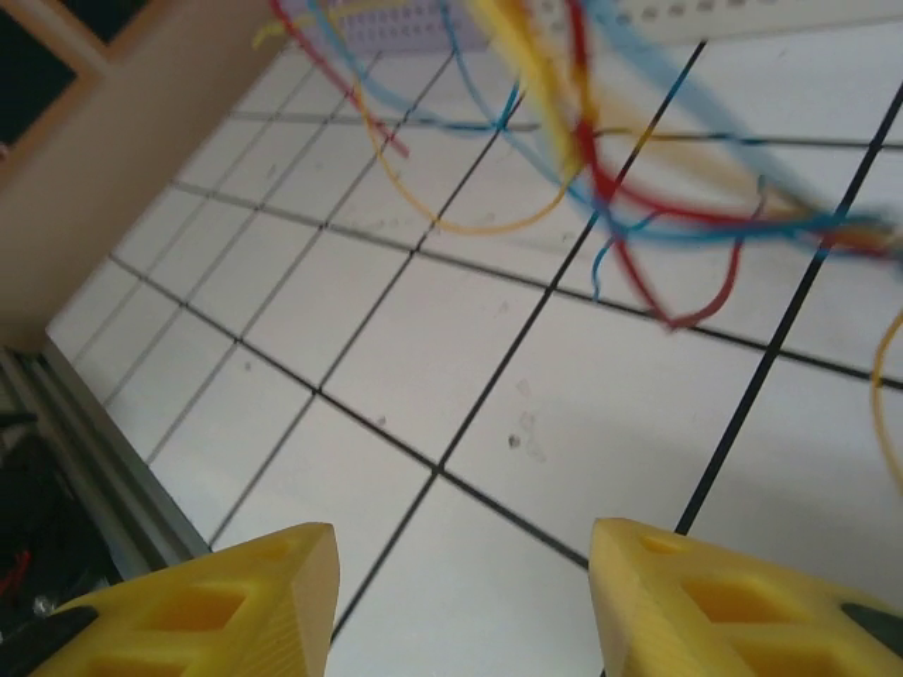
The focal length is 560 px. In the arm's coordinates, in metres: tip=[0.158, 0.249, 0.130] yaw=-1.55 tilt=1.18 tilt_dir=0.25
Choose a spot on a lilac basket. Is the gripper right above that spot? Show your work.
Lilac basket: at (409, 27)
Where the gripper would land: (646, 651)
Offset right in the image ~ -0.076 m
Offset up in the image ~ 0.433 m
Image right, in the arm's axes = (cos(yaw), sin(yaw)) = (cos(-1.55), sin(-1.55)) = (0.021, -1.000)
Image up, in the arm's axes = (-sin(yaw), cos(yaw)) = (1.000, 0.021)
Move = offset right * image right + offset up * image up = -0.076 * (0.021, -1.000) + 0.433 * (1.000, 0.021) = (0.431, 0.085) m
Goal = tip + move = (0.158, 0.249) + (0.431, 0.085) = (0.589, 0.334) m
Length of the move = sqrt(0.431**2 + 0.085**2) = 0.439 m
Lined up (within 0.02 m)? 0.439 >= 0.02, so no
